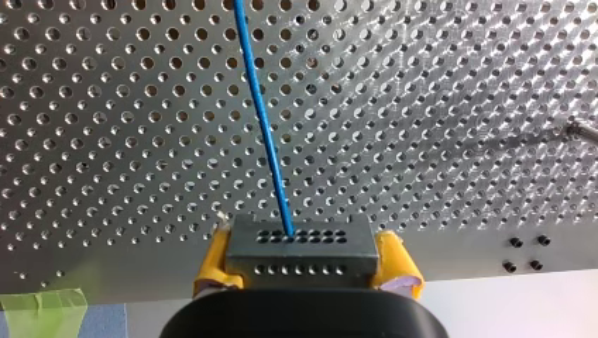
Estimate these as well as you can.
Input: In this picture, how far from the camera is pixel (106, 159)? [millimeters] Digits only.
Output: 336
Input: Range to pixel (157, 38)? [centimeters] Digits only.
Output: 30.3
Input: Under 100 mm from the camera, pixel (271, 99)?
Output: No.
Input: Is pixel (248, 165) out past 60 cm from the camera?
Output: No.
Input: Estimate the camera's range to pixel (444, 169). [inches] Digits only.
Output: 14.9
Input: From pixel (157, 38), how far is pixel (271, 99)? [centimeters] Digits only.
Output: 9.2
